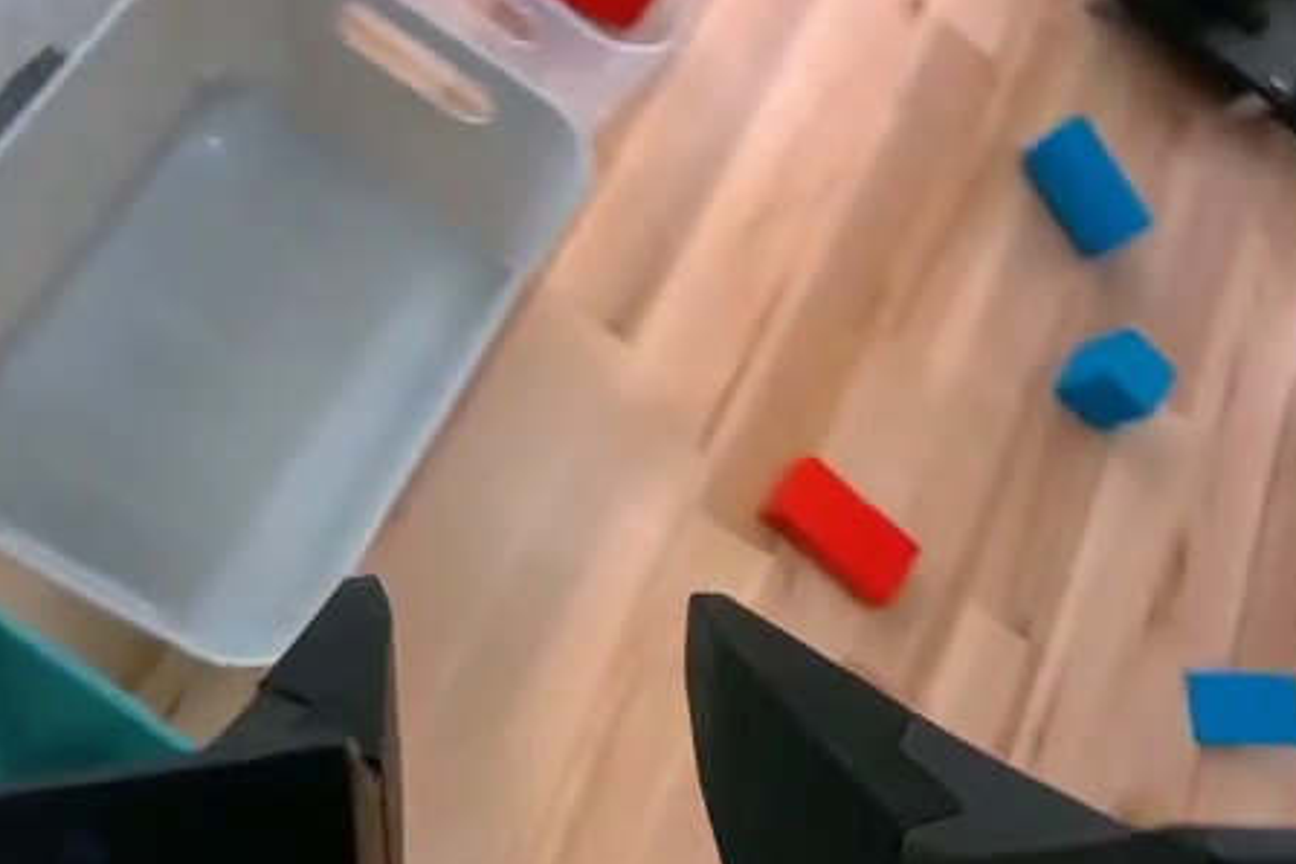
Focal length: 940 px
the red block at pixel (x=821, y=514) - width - 3.1 cm.
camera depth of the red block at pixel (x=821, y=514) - 36.6 cm.
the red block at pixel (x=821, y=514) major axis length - 6.3 cm.
